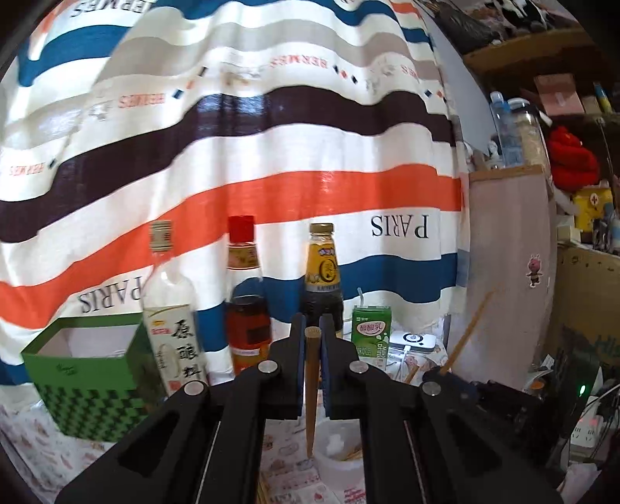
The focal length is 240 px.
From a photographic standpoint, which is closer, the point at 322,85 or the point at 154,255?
the point at 154,255

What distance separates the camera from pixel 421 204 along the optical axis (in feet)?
1.002

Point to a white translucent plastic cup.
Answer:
(341,463)

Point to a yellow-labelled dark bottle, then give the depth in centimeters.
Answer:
[324,279], 30.4 centimeters

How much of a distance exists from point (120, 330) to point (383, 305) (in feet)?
1.369

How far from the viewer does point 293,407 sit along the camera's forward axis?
65 millimetres

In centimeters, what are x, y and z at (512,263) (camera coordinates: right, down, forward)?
(33.9, 0.8, 28.9)

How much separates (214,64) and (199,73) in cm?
2.4

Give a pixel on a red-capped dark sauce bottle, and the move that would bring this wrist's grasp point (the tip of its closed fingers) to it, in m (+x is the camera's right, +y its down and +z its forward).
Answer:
(246, 302), offset (-0.075, 0.018, 0.148)

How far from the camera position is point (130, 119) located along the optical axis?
0.645ft

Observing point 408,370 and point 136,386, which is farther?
point 408,370

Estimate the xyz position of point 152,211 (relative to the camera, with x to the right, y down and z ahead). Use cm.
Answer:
(-22.2, -6.8, 28.3)

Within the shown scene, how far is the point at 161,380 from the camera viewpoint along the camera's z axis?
251 millimetres

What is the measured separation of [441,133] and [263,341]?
17.93 inches

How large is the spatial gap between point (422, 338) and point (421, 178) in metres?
0.312

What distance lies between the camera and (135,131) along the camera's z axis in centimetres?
21.4

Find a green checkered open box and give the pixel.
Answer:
(93, 384)

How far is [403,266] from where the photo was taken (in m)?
0.345

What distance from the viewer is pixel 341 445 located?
27.1cm

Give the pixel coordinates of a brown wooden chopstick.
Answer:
[311,392]

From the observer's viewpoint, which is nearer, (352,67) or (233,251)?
(233,251)

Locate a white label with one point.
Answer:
(171, 322)

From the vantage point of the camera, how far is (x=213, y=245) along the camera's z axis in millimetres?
273
